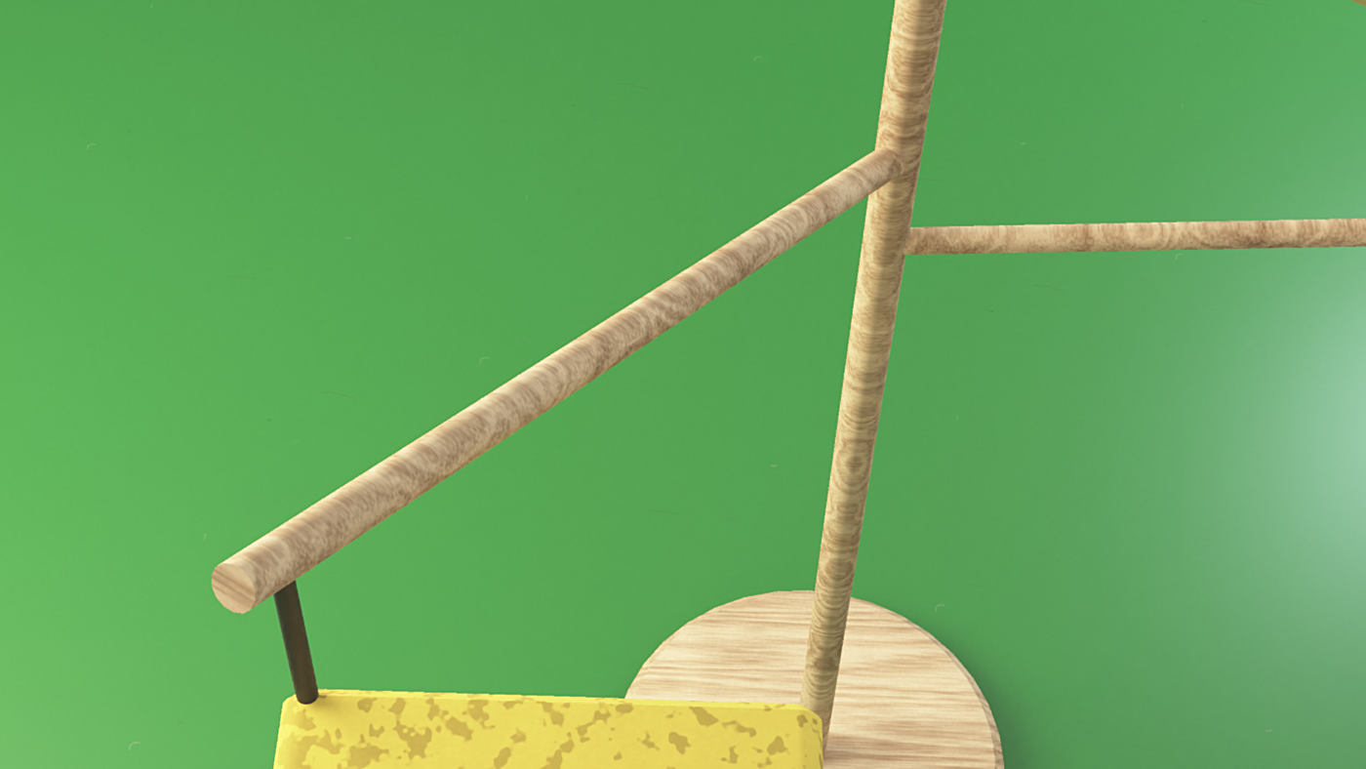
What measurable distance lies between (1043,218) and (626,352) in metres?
0.46

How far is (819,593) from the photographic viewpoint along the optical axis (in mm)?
566

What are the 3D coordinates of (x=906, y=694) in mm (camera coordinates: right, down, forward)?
(65, 90, 649)

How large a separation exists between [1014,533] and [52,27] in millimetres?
403

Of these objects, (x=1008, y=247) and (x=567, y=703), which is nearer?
(x=567, y=703)

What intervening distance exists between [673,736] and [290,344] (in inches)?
18.13

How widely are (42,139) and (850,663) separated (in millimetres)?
353

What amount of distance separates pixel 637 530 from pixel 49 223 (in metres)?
0.24

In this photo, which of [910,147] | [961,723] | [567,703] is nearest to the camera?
[567,703]

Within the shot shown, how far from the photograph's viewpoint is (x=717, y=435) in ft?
2.37

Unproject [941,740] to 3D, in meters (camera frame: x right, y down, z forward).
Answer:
(0.074, 0.102, 0.640)

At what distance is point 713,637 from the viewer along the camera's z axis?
0.66 meters

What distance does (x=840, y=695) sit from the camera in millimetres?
648

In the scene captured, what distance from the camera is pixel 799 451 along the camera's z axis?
0.72 m

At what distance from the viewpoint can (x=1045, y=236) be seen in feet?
1.50

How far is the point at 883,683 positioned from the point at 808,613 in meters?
0.03

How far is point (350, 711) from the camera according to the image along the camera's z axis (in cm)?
30.3

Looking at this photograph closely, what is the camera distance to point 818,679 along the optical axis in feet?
1.96

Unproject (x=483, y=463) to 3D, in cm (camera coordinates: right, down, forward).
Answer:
(-6.4, 2.5, 71.3)

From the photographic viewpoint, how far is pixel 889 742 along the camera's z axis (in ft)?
2.10

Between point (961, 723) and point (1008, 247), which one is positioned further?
point (961, 723)

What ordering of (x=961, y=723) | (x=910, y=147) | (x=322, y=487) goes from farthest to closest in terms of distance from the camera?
(x=322, y=487) → (x=961, y=723) → (x=910, y=147)

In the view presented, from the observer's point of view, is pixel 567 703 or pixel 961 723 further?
pixel 961 723
